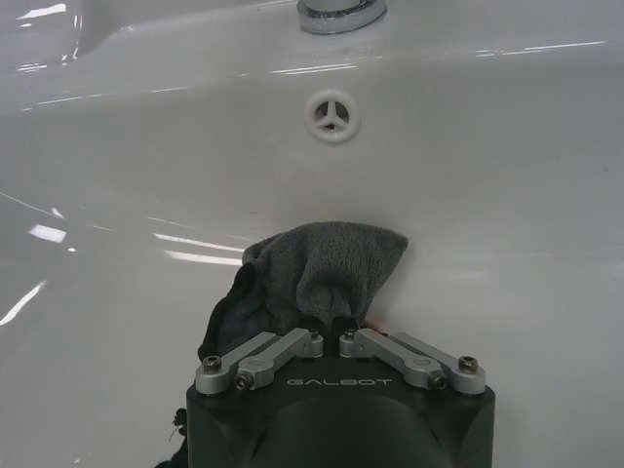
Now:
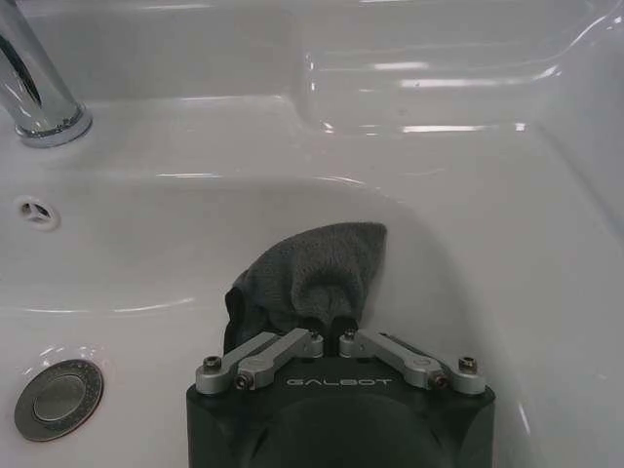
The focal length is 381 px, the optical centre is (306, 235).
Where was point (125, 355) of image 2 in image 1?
[414, 312]
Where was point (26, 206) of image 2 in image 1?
[324, 105]
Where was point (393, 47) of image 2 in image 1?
out of view
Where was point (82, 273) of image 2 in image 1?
[361, 203]
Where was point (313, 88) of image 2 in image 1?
out of view
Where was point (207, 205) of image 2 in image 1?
[603, 91]
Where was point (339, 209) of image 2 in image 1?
out of view
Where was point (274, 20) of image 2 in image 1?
out of view
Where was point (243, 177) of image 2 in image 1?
out of view
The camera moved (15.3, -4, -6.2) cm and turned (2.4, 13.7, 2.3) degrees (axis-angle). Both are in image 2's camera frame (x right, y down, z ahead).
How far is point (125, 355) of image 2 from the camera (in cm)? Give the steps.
Match in image 1: (414, 312)
Lens distortion: small
Without the rotation = (414, 312) rotated by (-2.4, -13.7, -2.3) degrees = (324, 323)
Parallax in x = 324 - 125 = 199 px
Pixels from centre = 324 - 306 = 18 px
Depth = (focal length * move right - pixels from centre * move ahead) / parallax = (381 * 15.3 - 18 * (-6.2)) / 199 = (5829.3 - (-111.6)) / 199 = 5940.9 / 199 = 29.9 cm
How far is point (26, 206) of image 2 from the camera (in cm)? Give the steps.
Match in image 1: (324, 105)
Lens distortion: small
Without the rotation = (324, 105) rotated by (-2.4, -13.7, -2.3) degrees = (227, 122)
Parallax in x = 227 - 26 = 201 px
Pixels from centre = 227 - 306 = -79 px
Depth = (focal length * move right - pixels from centre * move ahead) / parallax = (381 * 15.3 - (-79) * (-6.2)) / 201 = (5829.3 - 489.8) / 201 = 5339.5 / 201 = 26.6 cm
